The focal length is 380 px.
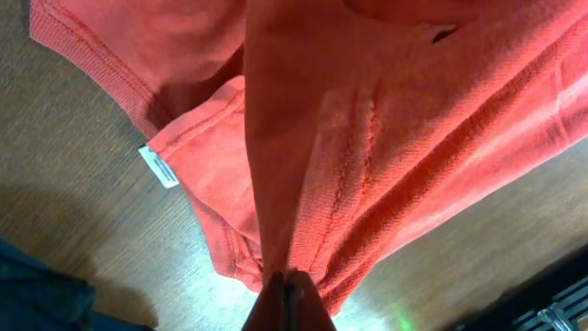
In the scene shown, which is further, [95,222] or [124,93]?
[95,222]

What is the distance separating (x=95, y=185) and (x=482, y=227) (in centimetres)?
29.8

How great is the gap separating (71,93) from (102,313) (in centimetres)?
18.7

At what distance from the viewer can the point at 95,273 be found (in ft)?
0.934

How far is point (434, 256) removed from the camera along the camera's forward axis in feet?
1.082

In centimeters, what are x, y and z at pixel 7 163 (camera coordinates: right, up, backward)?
(-17.4, 0.2, -23.0)

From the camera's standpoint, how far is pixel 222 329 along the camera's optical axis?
1.114ft

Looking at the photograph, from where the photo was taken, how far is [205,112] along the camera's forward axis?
0.692ft

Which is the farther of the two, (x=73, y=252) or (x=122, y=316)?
(x=122, y=316)

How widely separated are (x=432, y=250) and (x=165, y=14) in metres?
0.271

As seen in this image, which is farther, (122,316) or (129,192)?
(122,316)

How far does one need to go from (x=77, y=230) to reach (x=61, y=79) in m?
0.109

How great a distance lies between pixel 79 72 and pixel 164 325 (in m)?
0.221

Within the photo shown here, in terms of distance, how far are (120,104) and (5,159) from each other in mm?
82

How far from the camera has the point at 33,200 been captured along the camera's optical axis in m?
0.245

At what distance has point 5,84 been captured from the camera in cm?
20.6

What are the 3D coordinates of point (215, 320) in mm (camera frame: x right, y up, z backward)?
(-68, -134, -333)

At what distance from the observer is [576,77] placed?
243 millimetres

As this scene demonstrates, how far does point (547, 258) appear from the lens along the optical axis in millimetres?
355

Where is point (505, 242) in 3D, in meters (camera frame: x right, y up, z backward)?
(0.185, -0.067, -0.334)

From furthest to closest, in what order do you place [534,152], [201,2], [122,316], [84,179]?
[122,316] > [534,152] > [84,179] > [201,2]

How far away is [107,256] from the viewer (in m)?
0.278

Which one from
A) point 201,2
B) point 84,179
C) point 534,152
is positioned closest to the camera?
point 201,2
